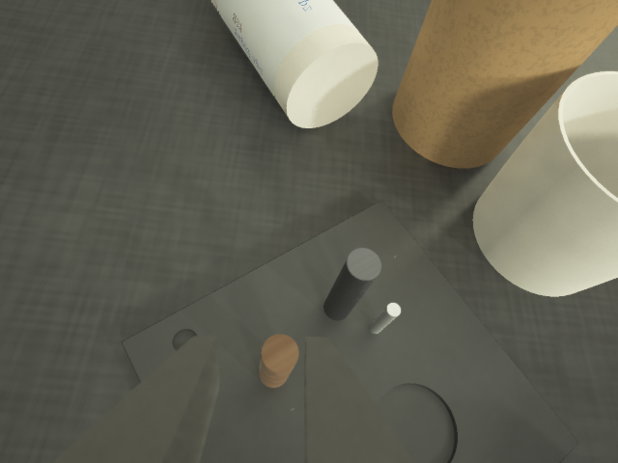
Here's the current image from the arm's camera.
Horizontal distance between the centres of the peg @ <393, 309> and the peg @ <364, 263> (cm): 2
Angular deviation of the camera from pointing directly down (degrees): 28
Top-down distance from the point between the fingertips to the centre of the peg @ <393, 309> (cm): 6
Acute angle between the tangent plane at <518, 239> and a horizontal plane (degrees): 86
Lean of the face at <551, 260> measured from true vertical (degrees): 3
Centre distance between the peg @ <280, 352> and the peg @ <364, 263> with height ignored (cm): 4
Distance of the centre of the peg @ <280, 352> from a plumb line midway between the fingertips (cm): 1
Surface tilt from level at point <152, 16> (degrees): 0
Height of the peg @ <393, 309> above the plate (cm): 3
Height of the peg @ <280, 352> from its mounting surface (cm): 4
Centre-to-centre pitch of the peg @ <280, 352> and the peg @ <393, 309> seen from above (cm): 5
